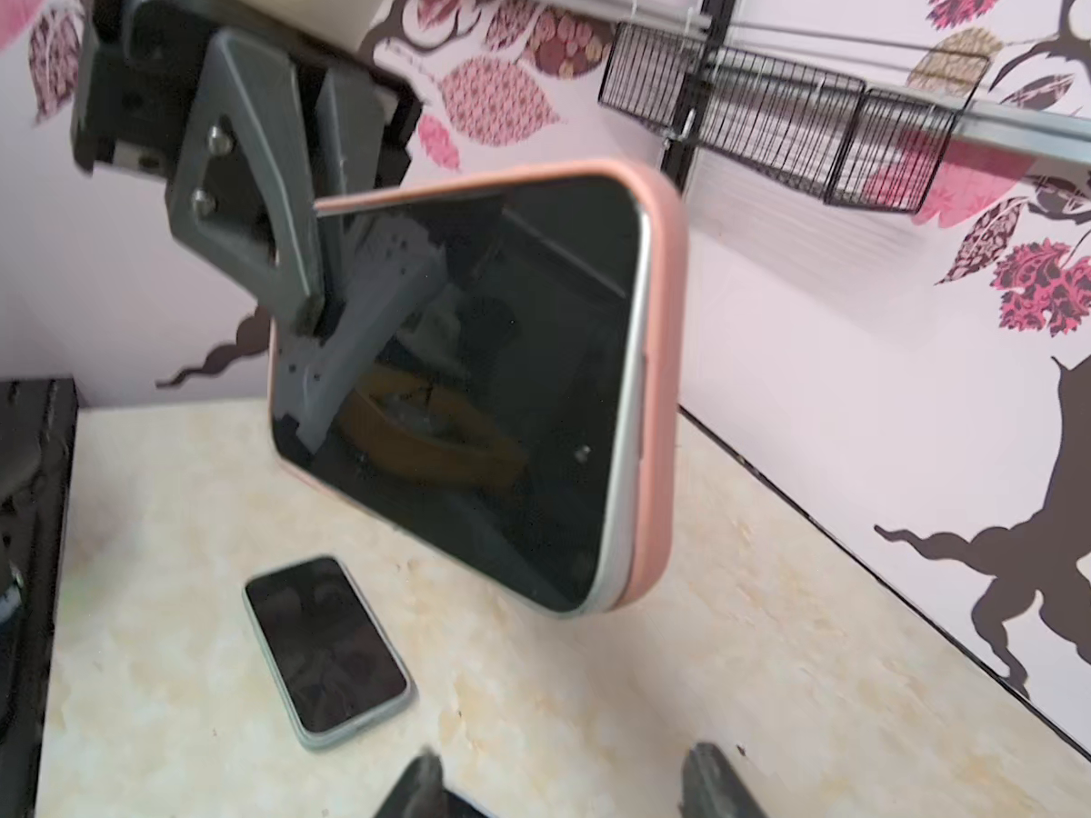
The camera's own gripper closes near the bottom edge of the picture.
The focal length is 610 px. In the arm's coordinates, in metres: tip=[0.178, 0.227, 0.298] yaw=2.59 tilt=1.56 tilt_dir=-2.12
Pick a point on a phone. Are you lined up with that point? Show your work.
Phone: at (488, 384)
Going straight down, the gripper lands: below the image
Error right in the image ≈ -0.025 m
Error up in the image ≈ 0.050 m
Image right, in the arm's axes = (cos(yaw), sin(yaw)) = (cos(2.59), sin(2.59)) = (-0.852, 0.524)
Image up, in the arm's axes = (-sin(yaw), cos(yaw)) = (-0.524, -0.852)
Move = error right · image right + error up · image up = -0.025 · (-0.852, 0.524) + 0.050 · (-0.524, -0.852) = (-0.005, -0.056) m
New position = tip + move = (0.178, 0.227) + (-0.005, -0.056) = (0.173, 0.171) m
Length of the move = √((-0.005)² + (-0.056)²) = 0.056 m
Lined up (within 0.02 m)? 0.056 ≥ 0.02, so no
